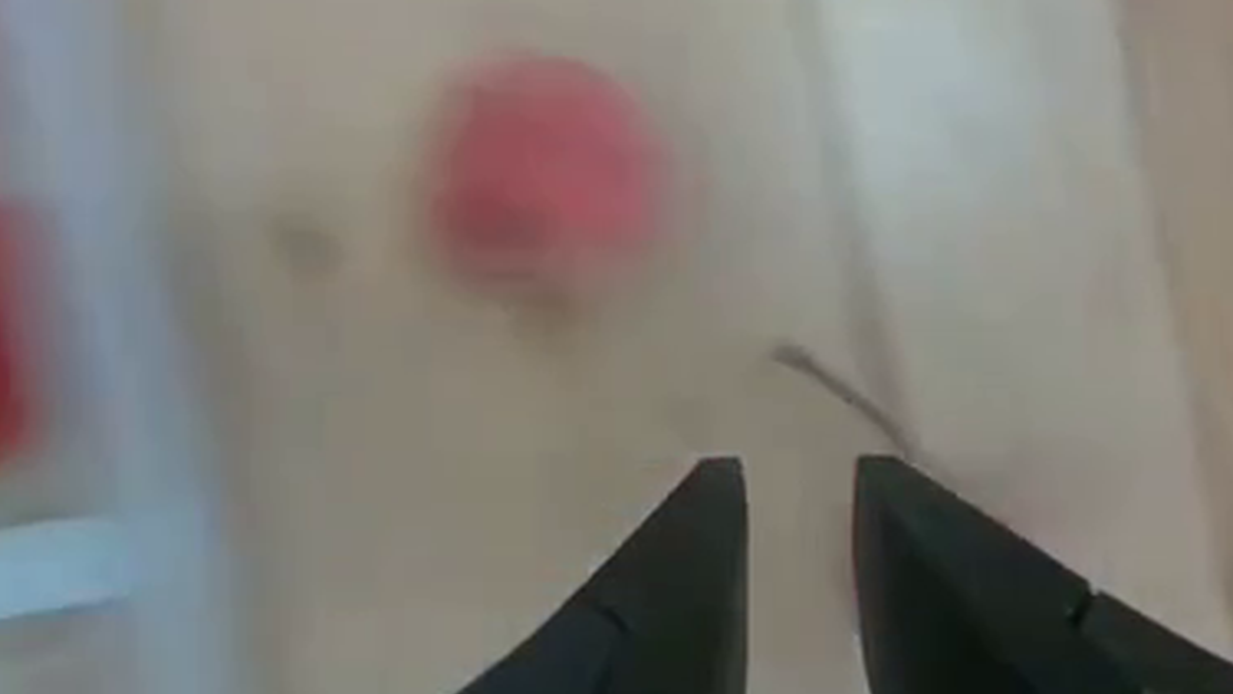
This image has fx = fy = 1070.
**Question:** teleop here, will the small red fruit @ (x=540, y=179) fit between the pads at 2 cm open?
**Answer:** nope

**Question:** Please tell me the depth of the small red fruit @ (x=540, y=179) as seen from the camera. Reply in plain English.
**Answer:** Roughly 13.2 cm from the viewpoint.

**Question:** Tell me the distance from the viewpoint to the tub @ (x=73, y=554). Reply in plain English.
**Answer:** 14.3 cm from the camera.

